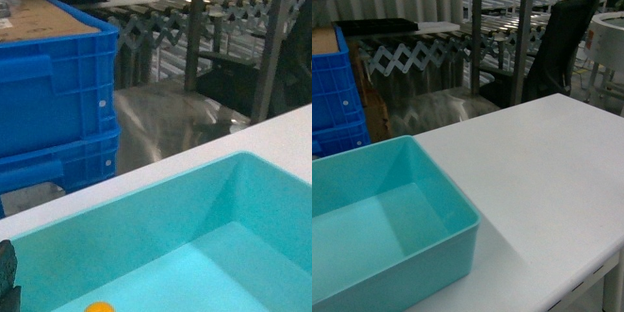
* **the blue box at (237, 207) lateral offset from jaws:** right by 11.1 cm
* **tool tip to the blue box at (237, 207) along axis:** 30.0 cm
